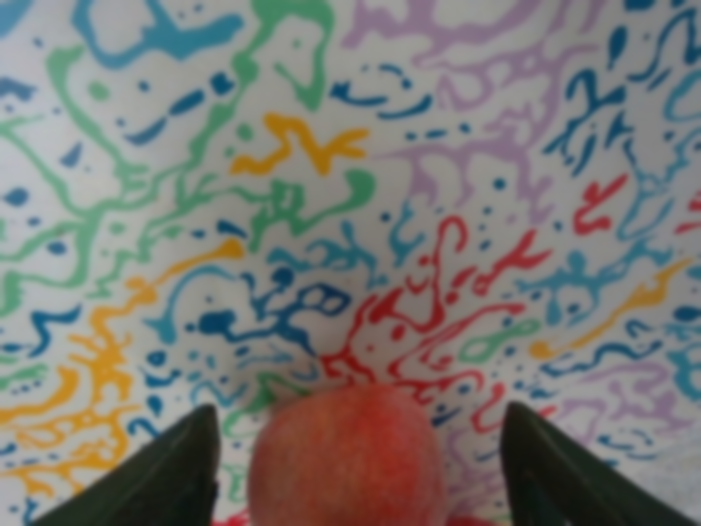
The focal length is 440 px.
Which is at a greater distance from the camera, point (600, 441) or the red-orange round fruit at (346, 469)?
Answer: Point (600, 441)
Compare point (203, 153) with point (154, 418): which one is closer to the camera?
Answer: Point (203, 153)
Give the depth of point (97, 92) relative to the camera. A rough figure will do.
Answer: 7 cm
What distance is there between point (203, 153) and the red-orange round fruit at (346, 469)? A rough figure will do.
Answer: 6 cm
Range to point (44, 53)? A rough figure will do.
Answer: 7 cm
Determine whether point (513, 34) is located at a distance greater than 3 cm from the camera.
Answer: Yes
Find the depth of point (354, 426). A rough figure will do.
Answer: 9 cm
